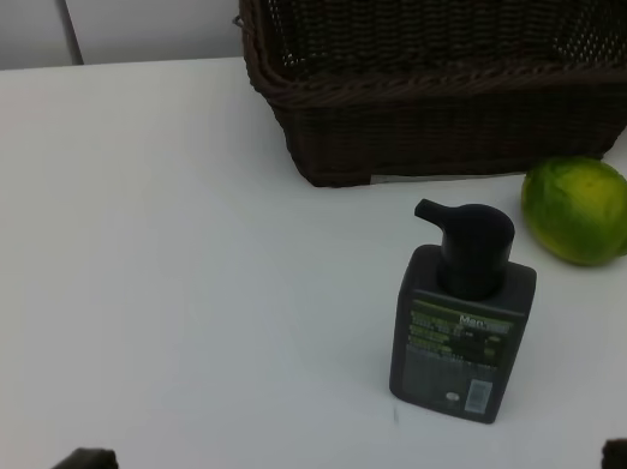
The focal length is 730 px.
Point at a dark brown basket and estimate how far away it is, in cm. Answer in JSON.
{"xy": [381, 86], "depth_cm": 45.6}
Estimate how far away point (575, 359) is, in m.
0.443
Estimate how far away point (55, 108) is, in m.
0.593
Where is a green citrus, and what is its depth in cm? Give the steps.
Position in the image: (580, 206)
Opposite edges: (581, 157), (581, 264)
Size in the image = 264 − 157 = 107 px
Actual size ≈ 6.9 cm
Distance from the camera = focal length × actual size ÷ size in the image = 730 × 6.9 ÷ 107 = 47.1 cm
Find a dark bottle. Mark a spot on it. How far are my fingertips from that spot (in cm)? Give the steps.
Where the fingertips would meet: at (358, 467), depth ≈ 12.4 cm
Dark bottle: at (466, 298), depth ≈ 34.6 cm
Forward = object depth − fingertip depth = 34.6 − 12.4 = 22.2 cm
Right of the fingertips ≈ 5.7 cm
Down from the fingertips ≈ -2.6 cm
Total distance = √(forward² + right² + down²) = √(22.2² + 5.7² + (-2.6)²) = 23.1 cm
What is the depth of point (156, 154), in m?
0.560
